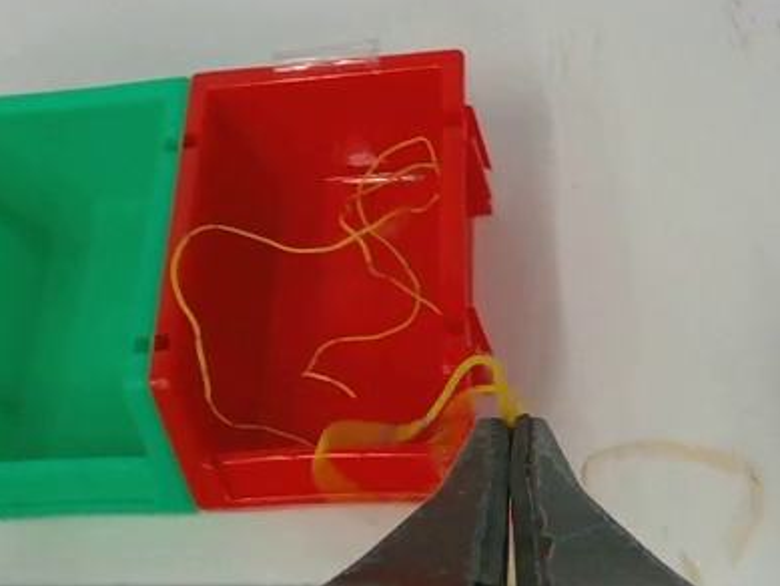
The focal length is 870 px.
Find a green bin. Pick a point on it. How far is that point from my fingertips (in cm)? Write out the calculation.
Where the fingertips would meet: pixel (509, 433), depth: about 15.0 cm
Green bin: pixel (7, 402), depth: about 40.1 cm
Ahead = object depth - fingertip depth = 40.1 - 15.0 = 25.1 cm
Right of the fingertips: about -23.7 cm
Down from the fingertips: about 1.4 cm
Distance = sqrt(ahead^2 + right^2 + down^2) = sqrt(25.1^2 + (-23.7)^2 + 1.4^2) = 34.5 cm
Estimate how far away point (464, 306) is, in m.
0.32
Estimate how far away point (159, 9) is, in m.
0.49
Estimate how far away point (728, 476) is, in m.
0.36
